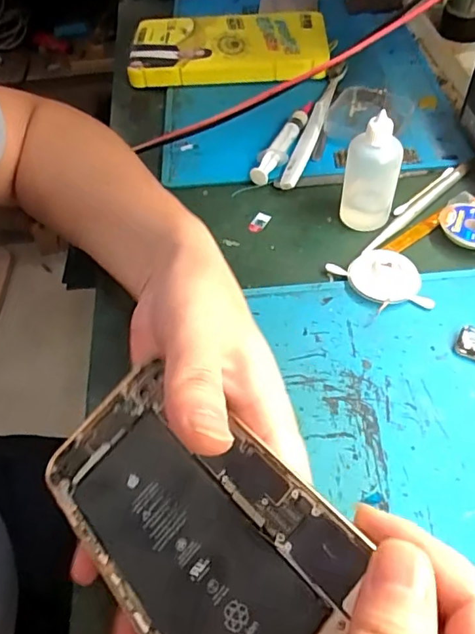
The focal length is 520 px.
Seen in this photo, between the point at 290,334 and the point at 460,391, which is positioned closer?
the point at 460,391

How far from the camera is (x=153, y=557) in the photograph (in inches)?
7.87

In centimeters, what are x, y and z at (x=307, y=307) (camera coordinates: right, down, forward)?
(4.5, -0.6, 33.0)

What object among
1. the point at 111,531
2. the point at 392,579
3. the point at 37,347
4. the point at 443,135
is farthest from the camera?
the point at 37,347

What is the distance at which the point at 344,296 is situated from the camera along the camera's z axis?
1.089ft

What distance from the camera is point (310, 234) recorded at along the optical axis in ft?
1.231

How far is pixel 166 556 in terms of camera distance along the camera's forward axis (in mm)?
198

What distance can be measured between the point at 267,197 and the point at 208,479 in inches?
9.81

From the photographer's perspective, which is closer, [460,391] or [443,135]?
[460,391]

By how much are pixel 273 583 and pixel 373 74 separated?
1.546 feet

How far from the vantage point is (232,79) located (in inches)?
18.64

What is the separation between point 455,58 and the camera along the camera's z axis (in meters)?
0.474

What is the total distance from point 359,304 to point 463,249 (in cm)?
8.9

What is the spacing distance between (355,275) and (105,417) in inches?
7.17

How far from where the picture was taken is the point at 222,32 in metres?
0.507

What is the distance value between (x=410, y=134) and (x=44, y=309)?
113.2 centimetres

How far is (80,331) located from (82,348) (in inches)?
1.79

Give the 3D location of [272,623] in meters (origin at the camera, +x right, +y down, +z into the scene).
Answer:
(0.012, 0.100, 0.174)

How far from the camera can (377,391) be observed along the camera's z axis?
0.291 meters

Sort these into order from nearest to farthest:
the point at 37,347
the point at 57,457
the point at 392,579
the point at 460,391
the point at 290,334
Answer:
the point at 392,579
the point at 57,457
the point at 460,391
the point at 290,334
the point at 37,347

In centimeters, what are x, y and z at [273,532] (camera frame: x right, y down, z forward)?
(1.3, 7.7, 18.8)

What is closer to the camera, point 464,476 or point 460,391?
point 464,476

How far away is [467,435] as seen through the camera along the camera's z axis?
27.3cm
